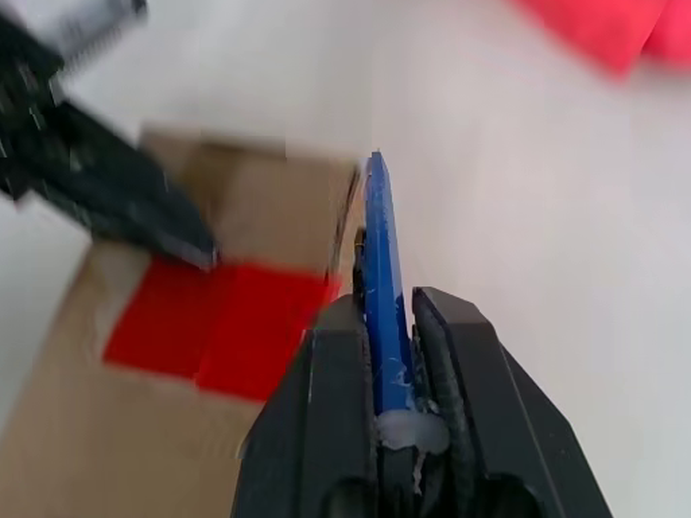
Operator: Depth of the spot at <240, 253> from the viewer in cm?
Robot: 17
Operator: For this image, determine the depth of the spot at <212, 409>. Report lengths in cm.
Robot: 15
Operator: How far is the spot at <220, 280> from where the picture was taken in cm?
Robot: 17
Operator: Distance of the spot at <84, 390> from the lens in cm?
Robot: 16
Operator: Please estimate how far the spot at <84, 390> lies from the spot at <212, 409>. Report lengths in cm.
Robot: 4
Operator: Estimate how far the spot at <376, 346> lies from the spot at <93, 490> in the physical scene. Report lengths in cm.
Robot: 12
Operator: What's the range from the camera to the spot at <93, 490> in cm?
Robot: 15
